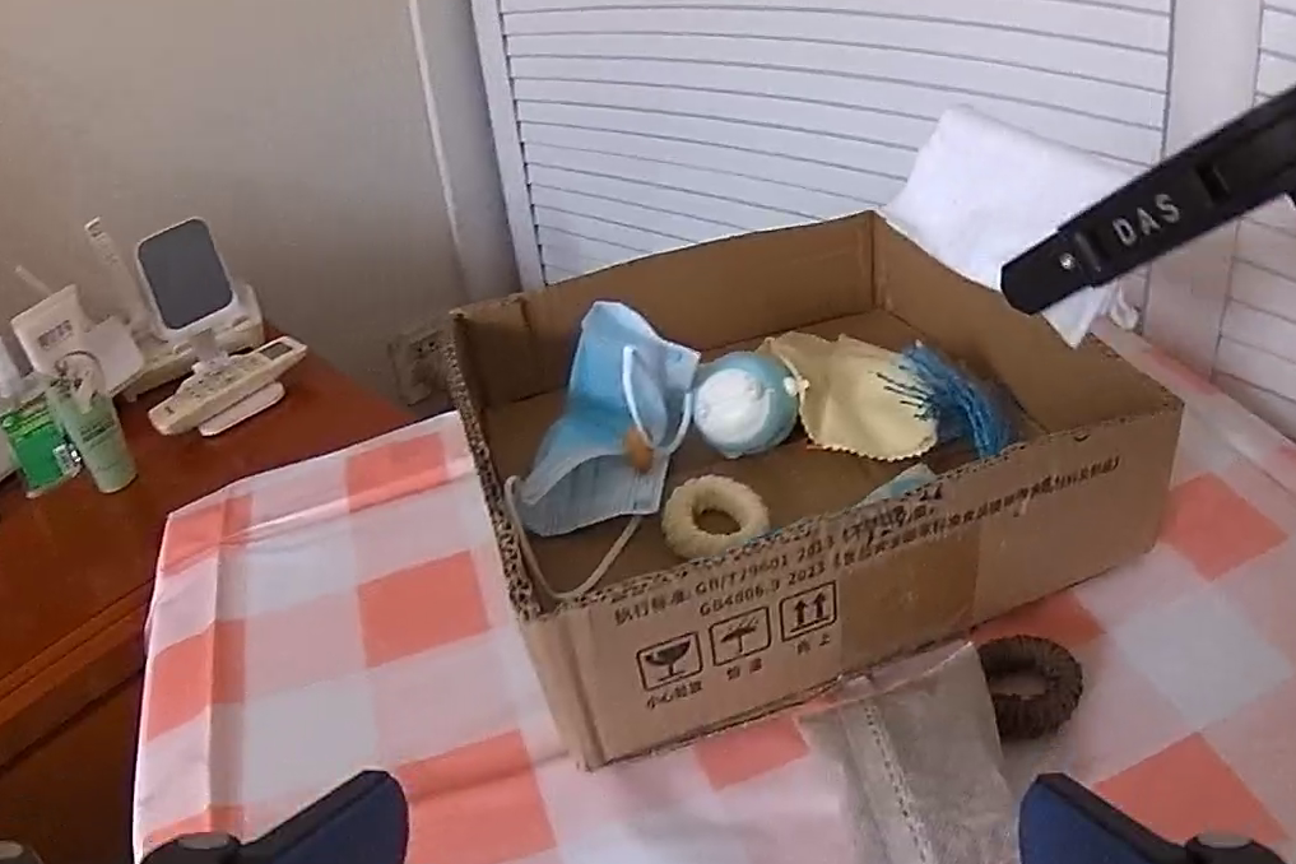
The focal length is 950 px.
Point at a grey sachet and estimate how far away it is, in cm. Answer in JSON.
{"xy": [923, 804], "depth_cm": 27.0}
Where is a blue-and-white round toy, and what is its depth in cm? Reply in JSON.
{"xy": [747, 405], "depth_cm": 39.2}
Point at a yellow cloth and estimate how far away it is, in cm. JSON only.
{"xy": [853, 399], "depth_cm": 40.4}
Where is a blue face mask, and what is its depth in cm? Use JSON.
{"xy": [598, 454], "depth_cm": 39.1}
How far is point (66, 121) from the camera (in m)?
0.652
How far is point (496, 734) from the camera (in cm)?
33.6
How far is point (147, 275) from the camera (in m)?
0.598
